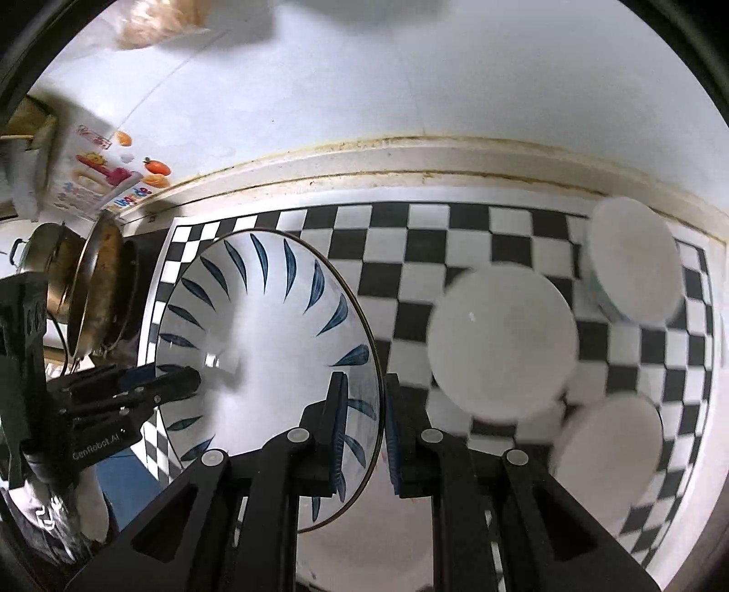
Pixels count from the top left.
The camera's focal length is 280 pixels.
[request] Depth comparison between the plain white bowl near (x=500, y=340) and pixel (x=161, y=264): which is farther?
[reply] Pixel (x=161, y=264) is the more distant one.
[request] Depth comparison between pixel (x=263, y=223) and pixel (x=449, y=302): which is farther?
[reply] Pixel (x=263, y=223) is the more distant one.
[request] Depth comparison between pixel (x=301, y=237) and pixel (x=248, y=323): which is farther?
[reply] Pixel (x=301, y=237) is the more distant one.
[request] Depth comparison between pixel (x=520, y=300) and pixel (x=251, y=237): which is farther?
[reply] Pixel (x=520, y=300) is the more distant one.
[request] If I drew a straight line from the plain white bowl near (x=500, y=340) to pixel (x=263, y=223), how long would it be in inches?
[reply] I get 13.1 inches.
